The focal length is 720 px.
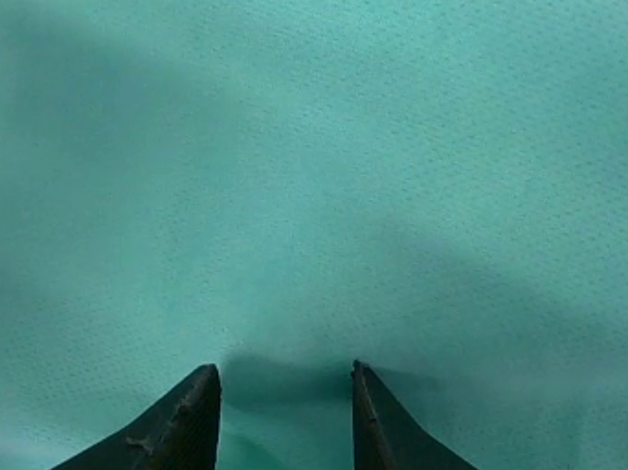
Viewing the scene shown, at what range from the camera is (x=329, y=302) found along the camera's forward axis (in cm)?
14.5

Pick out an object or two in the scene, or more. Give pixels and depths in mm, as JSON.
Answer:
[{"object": "shirt", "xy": [314, 131], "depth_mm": 142}]

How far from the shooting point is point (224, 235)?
152 millimetres

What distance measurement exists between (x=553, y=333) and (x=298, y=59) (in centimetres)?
7.0

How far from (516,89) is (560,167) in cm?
1.6

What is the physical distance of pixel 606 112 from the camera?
12.7 cm

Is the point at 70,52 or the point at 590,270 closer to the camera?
the point at 590,270

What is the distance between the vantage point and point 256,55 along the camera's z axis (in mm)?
143

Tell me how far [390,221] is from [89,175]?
0.069 meters

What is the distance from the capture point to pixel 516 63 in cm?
13.0

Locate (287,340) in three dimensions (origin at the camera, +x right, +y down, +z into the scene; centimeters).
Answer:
(-0.6, 2.2, 14.9)

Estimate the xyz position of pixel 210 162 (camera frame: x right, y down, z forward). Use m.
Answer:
(-0.022, -0.015, 0.151)

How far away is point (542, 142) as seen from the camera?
129 millimetres

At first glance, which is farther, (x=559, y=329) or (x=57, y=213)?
(x=57, y=213)

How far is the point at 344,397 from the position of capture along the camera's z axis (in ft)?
0.489

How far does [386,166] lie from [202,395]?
5.5cm

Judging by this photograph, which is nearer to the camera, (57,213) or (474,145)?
(474,145)

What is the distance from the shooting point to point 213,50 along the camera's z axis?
5.75 inches
